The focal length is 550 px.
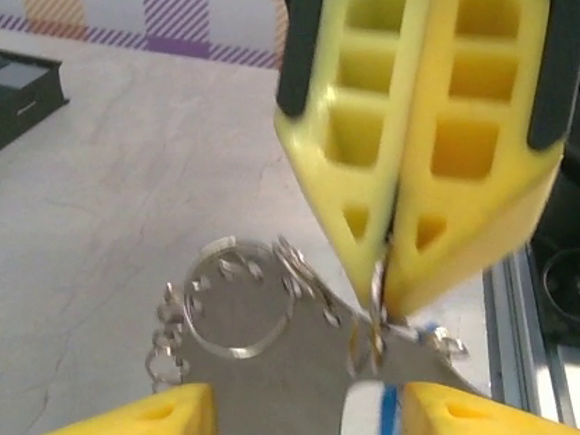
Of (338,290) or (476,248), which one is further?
(338,290)

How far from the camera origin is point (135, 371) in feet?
1.014

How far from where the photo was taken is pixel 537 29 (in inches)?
3.41

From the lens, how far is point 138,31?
73.1 cm

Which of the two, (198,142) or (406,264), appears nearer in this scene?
(406,264)

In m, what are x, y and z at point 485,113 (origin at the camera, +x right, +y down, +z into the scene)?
(0.032, -0.017, 0.089)

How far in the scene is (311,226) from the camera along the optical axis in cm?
41.4

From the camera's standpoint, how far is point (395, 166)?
0.303 feet

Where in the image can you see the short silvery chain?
[166, 345]

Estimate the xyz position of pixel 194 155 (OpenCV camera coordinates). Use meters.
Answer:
(-0.083, -0.055, 0.482)

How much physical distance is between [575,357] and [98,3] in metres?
0.686

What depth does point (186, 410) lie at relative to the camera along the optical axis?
80 millimetres

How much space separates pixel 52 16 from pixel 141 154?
39.6 cm

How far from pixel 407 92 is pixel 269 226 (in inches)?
12.70

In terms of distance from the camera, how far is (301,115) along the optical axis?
9.8cm

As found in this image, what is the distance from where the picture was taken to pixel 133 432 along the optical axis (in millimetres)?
74

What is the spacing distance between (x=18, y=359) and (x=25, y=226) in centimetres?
11.9

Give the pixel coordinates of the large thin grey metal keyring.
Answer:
(285, 428)

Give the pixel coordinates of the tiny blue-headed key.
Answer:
(386, 428)
